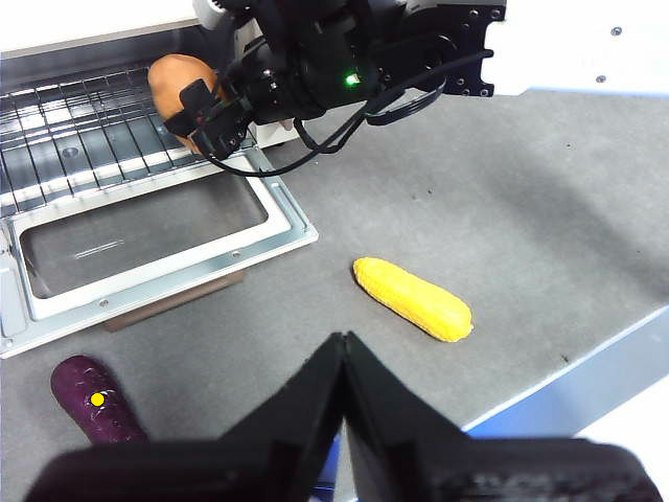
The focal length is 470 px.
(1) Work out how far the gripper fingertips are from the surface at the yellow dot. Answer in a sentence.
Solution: From the fingertips, the distance to the surface at the yellow dot comes to 33.1 cm.
